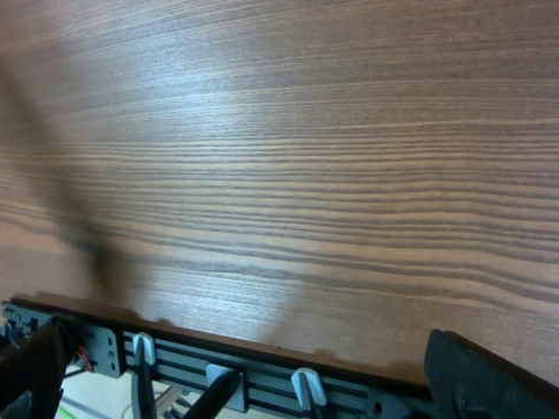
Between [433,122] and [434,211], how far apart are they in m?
0.071

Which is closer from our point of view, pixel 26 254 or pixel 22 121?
pixel 22 121

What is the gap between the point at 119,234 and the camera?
1.482 ft

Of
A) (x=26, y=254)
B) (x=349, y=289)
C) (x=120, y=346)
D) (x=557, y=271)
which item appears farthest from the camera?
(x=26, y=254)

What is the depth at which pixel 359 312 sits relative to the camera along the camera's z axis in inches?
14.12

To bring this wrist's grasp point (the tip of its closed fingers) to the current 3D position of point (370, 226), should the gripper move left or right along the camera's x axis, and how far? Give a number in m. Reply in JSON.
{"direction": "right", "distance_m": 0.087}

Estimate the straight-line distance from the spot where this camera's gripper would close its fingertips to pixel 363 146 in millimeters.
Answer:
263

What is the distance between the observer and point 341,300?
36.3 centimetres

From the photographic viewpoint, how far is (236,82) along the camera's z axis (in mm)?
360

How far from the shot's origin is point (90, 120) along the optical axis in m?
0.435

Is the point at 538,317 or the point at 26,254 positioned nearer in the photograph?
the point at 538,317

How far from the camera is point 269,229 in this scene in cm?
37.6

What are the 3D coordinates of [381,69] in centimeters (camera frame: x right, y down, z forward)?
(8.3, -11.4, 31.3)

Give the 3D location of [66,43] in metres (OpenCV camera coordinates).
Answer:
(-0.252, -0.197, 0.427)

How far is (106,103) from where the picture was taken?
0.422m

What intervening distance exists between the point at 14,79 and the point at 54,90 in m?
0.077

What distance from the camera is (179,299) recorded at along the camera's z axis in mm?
435

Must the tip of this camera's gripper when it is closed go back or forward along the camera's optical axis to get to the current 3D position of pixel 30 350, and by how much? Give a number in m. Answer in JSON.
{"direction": "back", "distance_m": 0.018}

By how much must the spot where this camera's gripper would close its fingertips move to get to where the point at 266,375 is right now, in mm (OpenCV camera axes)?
(-7, 137, 295)

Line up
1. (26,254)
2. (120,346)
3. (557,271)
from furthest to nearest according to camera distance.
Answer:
(26,254)
(120,346)
(557,271)

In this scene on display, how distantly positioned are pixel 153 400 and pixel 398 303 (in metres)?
0.315

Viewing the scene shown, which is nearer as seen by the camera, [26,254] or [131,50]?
[131,50]

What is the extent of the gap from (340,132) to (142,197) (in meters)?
0.237

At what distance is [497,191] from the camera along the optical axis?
300 millimetres

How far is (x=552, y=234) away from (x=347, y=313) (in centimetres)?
17.4

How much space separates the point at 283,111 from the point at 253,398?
0.299m

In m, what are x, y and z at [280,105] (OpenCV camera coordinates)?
(0.000, -0.096, 0.349)
